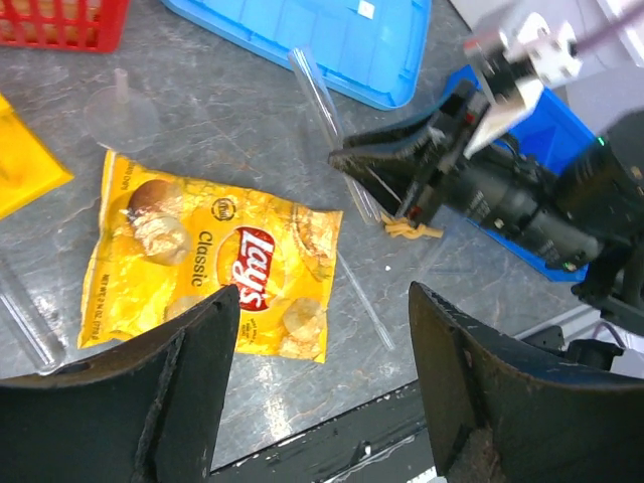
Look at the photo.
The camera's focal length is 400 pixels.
Suppose someone pokes the chips bag at <179, 238> so it slides left in the picture; does it go toward the centre or away from the centre of the frame? Return JSON. Answer: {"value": "away from the centre"}
Would the red basket at <82, 25> be cut away before the middle if you cropped the photo bit by bit from its right side? Return JSON. Answer: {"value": "no"}
Which side of the chips bag at <179, 238> would you tap to send it toward the middle of the picture, left or right? Return JSON. Answer: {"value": "left"}
